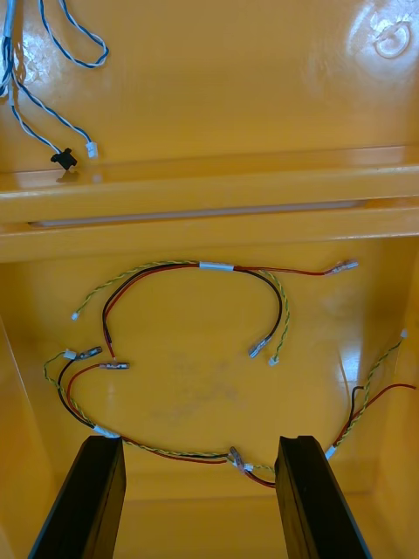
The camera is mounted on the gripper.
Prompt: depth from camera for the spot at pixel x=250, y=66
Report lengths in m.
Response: about 0.192 m

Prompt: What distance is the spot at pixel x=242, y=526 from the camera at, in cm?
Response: about 30.9 cm

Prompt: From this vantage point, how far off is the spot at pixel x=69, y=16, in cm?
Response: about 18.1 cm

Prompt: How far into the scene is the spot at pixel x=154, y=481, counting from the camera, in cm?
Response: about 31.9 cm

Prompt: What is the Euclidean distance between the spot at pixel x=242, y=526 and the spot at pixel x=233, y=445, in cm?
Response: about 7.9 cm

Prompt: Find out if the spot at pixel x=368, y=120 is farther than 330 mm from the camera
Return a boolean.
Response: false

